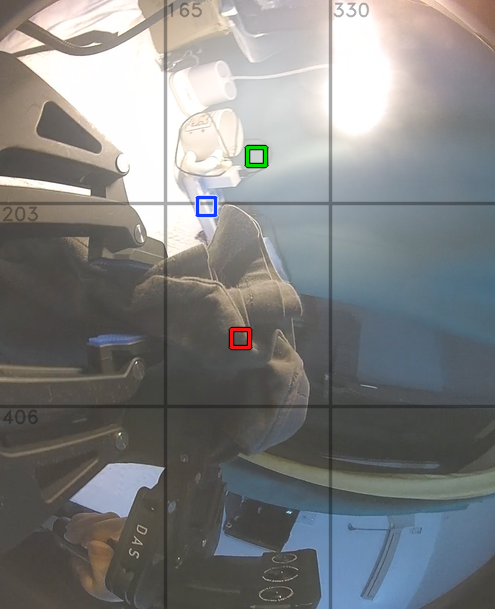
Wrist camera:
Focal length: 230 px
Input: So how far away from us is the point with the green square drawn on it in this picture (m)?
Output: 0.368
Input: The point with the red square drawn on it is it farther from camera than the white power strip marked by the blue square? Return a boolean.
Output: False
